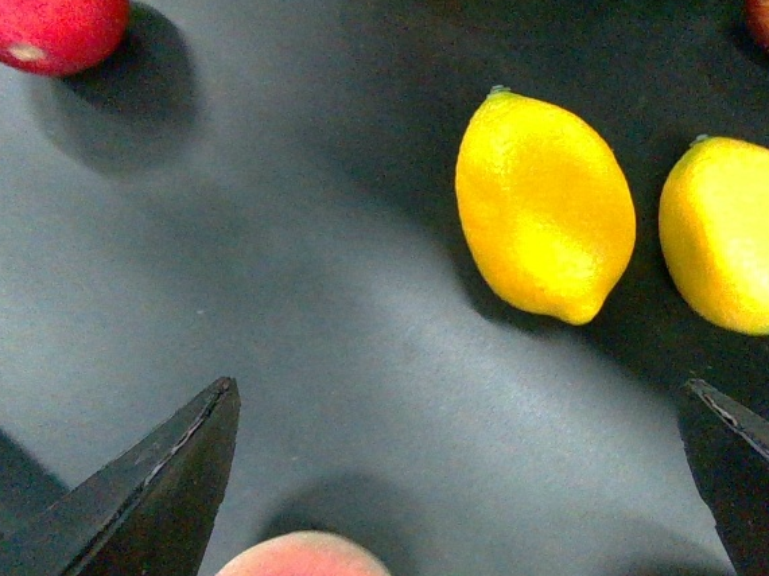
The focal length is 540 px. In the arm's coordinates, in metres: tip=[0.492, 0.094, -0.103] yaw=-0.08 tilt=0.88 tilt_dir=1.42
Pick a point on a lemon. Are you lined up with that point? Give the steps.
Lemon: pixel (544, 205)
Spot straight below the gripper: (398, 441)
Gap right in the image ≈ 0.045 m
Gap up in the image ≈ 0.078 m
Image right, in the arm's axes = (cos(yaw), sin(yaw)) = (cos(-0.08), sin(-0.08)) = (0.997, -0.080)
Image up, in the arm's axes = (-sin(yaw), cos(yaw)) = (0.080, 0.997)
Move = gap right * image right + gap up * image up = 0.045 * (0.997, -0.080) + 0.078 * (0.080, 0.997) = (0.051, 0.074) m
Target = tip + move = (0.492, 0.094) + (0.051, 0.074) = (0.543, 0.168) m
Length of the move = sqrt(0.051^2 + 0.074^2) = 0.090 m
Lined up (within 0.02 m)? 0.090 >= 0.02, so no
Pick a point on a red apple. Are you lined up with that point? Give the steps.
Red apple: pixel (50, 7)
Spot straight below the gripper: (398, 441)
Gap right in the image ≈ -0.148 m
Gap up in the image ≈ 0.161 m
Image right, in the arm's axes = (cos(yaw), sin(yaw)) = (cos(-0.08), sin(-0.08)) = (0.997, -0.080)
Image up, in the arm's axes = (-sin(yaw), cos(yaw)) = (0.080, 0.997)
Move = gap right * image right + gap up * image up = -0.148 * (0.997, -0.080) + 0.161 * (0.080, 0.997) = (-0.135, 0.172) m
Target = tip + move = (0.492, 0.094) + (-0.135, 0.172) = (0.357, 0.266) m
Length of the move = sqrt((-0.135)^2 + 0.172^2) = 0.219 m
Lined up (within 0.02 m)? 0.219 >= 0.02, so no
